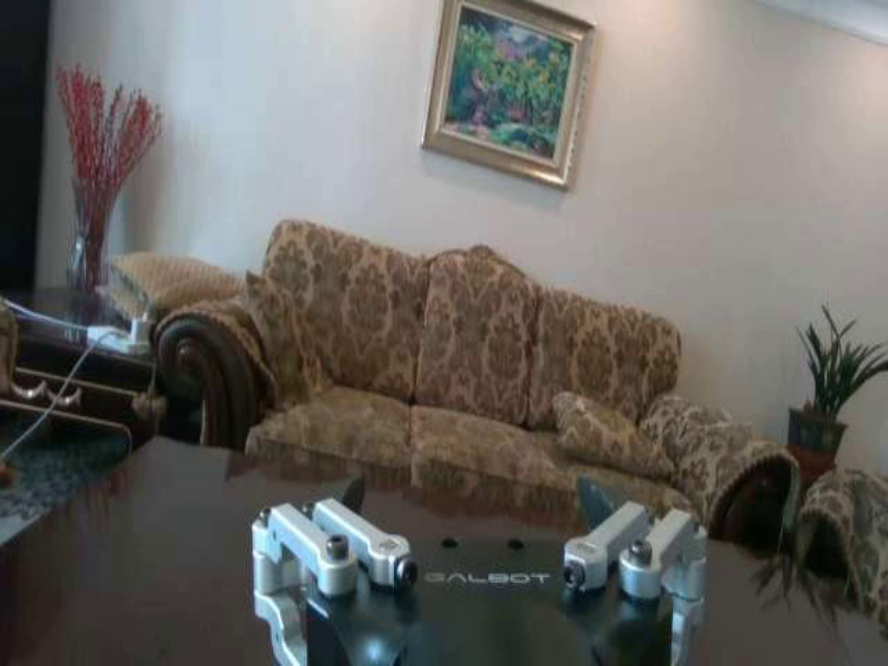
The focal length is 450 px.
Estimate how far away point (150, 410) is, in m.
1.43
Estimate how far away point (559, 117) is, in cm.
235.0
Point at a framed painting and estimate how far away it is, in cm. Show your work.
Location: (508, 86)
Opposite edges: (433, 78), (584, 100)
Size in pixels = sqrt((584 - 433)**2 + (100 - 78)**2) = 153 px
Real size ~ 78.7 cm
Depth = focal length * real size / size in pixels = 450 * 78.7 / 153 = 231.5 cm
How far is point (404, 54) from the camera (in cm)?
227.2
